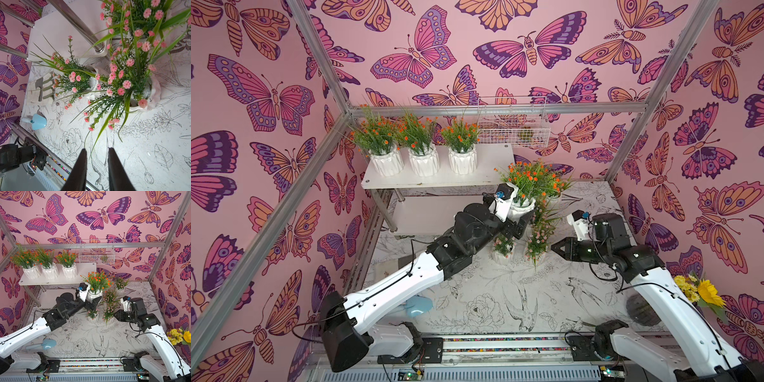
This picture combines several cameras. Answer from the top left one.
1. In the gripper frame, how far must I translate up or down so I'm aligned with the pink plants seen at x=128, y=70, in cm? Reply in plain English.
Move 4.6 centimeters up.
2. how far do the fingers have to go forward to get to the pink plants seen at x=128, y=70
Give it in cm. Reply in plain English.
8.8 centimeters ahead.
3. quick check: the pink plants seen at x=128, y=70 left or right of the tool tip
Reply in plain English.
Right for the pink plants seen at x=128, y=70.
